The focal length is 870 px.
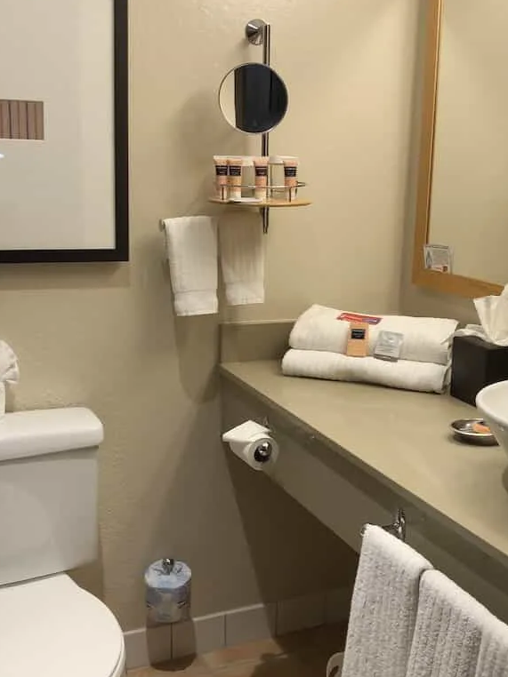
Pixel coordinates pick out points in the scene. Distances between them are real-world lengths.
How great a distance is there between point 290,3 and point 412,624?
5.14 feet

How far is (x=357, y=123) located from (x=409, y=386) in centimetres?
76

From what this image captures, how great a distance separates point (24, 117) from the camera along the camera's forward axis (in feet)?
6.62

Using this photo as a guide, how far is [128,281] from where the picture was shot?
2196 mm

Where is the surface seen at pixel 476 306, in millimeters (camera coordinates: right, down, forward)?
(510, -75, 1967)

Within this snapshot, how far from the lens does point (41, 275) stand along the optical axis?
2116mm

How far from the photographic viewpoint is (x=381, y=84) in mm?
2356

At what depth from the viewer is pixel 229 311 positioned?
91.6 inches

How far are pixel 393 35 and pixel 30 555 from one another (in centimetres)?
162

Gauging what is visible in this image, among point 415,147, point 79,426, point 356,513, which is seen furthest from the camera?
point 415,147

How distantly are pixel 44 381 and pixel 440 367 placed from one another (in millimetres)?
966

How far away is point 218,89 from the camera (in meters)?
2.18

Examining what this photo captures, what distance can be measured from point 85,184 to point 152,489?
82cm

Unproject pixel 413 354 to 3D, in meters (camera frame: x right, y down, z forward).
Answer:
(0.39, 0.04, 2.11)

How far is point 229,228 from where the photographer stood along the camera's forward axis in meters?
2.21

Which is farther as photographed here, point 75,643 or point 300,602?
point 300,602

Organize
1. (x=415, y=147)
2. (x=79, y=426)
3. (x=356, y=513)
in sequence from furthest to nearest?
(x=415, y=147)
(x=79, y=426)
(x=356, y=513)

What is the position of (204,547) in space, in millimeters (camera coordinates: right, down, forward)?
(-137, 580, 2430)

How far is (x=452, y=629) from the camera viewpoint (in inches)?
49.4

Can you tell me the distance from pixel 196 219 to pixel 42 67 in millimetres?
492

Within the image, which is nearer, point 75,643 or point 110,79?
point 75,643

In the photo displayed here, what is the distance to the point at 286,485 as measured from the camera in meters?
2.02
